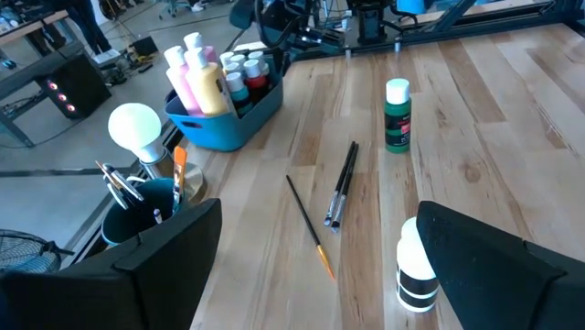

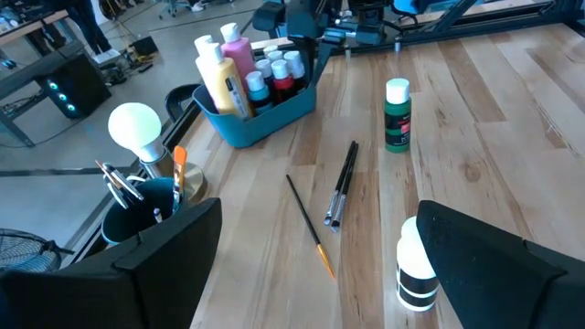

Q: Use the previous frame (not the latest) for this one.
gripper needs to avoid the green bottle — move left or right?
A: left
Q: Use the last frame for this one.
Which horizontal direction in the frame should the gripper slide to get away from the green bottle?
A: left
